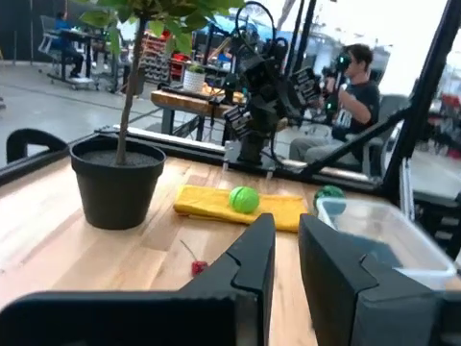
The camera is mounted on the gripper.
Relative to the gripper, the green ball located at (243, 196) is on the left.
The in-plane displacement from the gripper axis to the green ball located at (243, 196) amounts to 1.8 in to the left and 6.3 in down.
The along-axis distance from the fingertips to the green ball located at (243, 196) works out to 15.5 in.
